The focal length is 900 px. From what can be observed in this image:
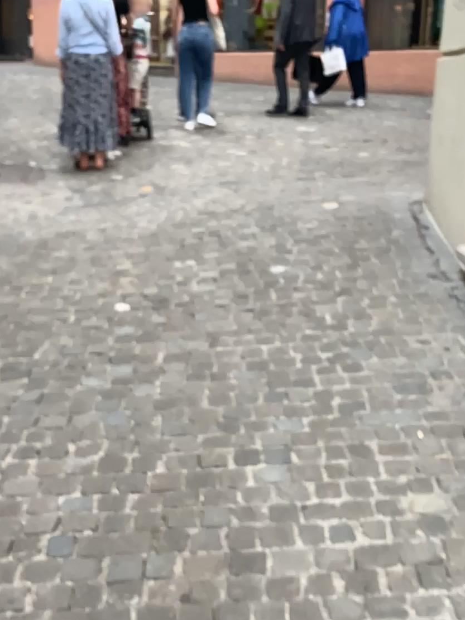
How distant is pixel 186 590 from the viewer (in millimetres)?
2148

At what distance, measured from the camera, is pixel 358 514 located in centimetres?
243

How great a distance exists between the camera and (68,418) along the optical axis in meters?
3.04

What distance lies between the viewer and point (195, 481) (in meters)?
2.62

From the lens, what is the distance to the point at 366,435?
112 inches

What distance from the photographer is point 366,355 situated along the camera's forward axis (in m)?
3.43

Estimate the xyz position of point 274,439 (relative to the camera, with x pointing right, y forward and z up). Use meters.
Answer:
(0.13, 2.84, -0.41)

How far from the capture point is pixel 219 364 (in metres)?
3.41

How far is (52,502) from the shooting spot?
8.34 ft

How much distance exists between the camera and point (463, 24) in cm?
439

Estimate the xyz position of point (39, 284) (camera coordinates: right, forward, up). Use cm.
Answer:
(-95, 445, 12)

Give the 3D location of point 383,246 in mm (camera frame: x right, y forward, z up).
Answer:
(796, 4740, 333)

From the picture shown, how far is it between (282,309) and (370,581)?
189cm
